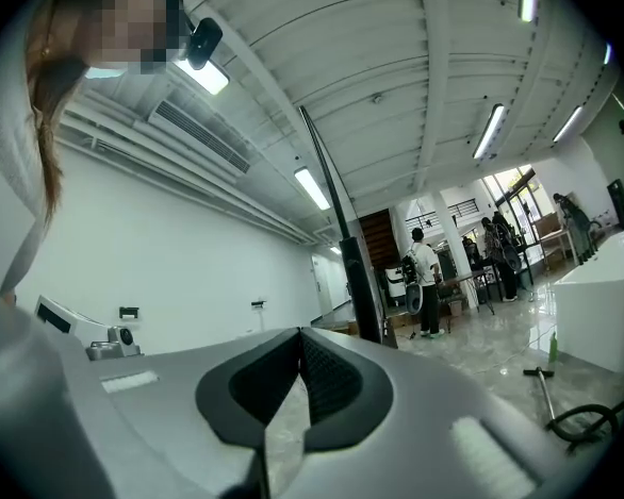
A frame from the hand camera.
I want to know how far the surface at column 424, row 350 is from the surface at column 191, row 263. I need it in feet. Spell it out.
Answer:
Nine feet.
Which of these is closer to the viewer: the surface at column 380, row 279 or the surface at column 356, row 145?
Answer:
The surface at column 356, row 145.
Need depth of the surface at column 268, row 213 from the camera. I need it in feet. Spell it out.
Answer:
Eight feet.
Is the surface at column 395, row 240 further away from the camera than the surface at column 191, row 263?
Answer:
Yep.
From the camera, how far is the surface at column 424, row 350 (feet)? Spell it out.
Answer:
Five feet.
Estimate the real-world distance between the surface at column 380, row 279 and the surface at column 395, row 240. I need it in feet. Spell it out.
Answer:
Three feet.
